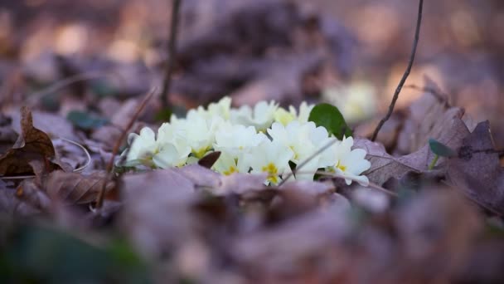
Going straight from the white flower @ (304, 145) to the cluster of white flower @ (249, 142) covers 1.0 in.
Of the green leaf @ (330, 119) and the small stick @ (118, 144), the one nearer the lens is the small stick.
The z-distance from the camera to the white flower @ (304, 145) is 14.6 in.
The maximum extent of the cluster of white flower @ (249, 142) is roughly 4.4 in.
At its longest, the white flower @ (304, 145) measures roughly 1.3 in.
